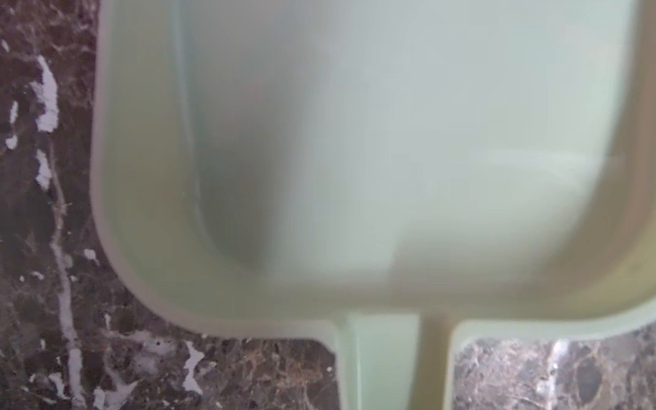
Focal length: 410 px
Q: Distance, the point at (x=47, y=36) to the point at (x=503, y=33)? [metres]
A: 0.134 metres
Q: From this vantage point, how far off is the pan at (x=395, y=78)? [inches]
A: 4.0 inches
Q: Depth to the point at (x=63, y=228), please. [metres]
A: 0.158 metres
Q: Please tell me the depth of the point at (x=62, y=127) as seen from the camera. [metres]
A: 0.150 metres
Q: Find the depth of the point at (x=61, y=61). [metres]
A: 0.146 metres
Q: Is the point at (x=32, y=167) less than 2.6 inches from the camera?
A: Nope
